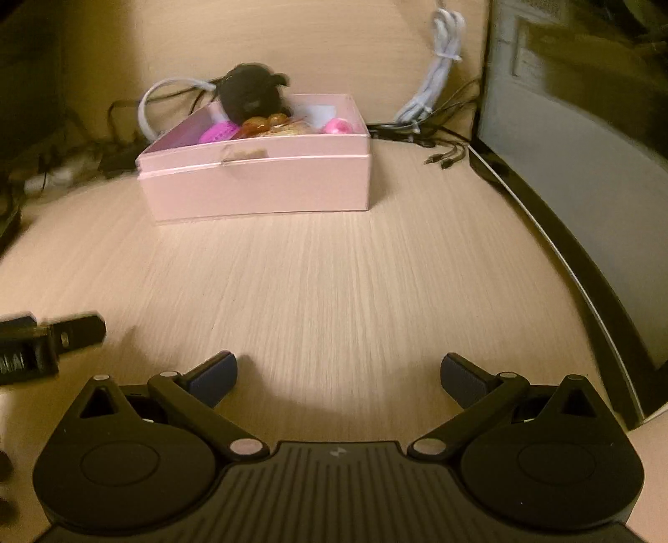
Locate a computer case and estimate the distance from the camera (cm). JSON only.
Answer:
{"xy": [585, 176], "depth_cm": 15.0}

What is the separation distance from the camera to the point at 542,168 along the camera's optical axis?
19.7 cm

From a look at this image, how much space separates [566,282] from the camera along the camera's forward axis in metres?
0.193

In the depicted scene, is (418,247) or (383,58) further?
(383,58)

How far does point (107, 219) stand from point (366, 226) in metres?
0.268

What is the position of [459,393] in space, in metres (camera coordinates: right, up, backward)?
(0.049, -0.041, -0.113)

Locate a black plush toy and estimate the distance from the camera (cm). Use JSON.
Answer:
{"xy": [250, 96], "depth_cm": 27.5}

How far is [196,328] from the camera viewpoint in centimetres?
17.0

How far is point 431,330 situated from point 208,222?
0.194 metres

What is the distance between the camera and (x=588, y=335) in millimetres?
158

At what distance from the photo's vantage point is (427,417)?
13.3 cm

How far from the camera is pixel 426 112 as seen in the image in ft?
1.150

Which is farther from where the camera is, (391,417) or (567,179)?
(567,179)

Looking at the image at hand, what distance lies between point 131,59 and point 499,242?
21.34 inches

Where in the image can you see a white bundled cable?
(439, 84)

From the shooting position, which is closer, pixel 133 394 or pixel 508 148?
pixel 133 394

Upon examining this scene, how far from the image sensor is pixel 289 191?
0.788 ft

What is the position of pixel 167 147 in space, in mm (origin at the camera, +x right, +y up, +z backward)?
(-158, 135, -251)

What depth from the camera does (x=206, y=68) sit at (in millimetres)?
337

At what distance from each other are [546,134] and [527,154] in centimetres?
3.2
